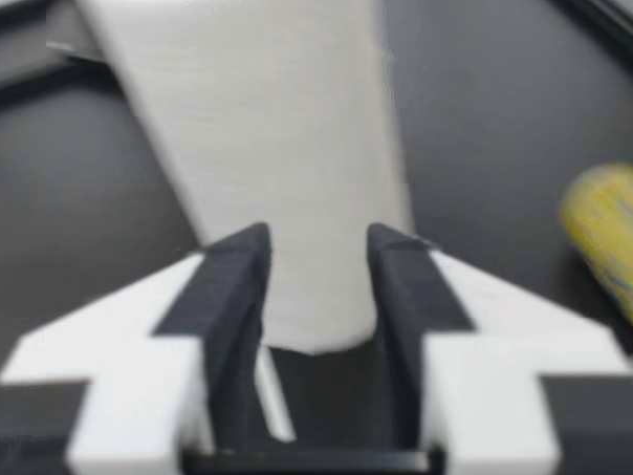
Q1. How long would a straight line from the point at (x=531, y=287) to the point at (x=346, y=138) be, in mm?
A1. 192 millimeters

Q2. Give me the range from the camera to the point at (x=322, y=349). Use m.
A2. 0.468 meters

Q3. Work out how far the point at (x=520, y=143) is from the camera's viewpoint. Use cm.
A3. 57.7 centimeters

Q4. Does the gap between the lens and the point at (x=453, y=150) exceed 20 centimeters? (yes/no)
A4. Yes

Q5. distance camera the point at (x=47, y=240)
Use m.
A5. 0.584 meters

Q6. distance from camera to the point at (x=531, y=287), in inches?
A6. 18.7 inches

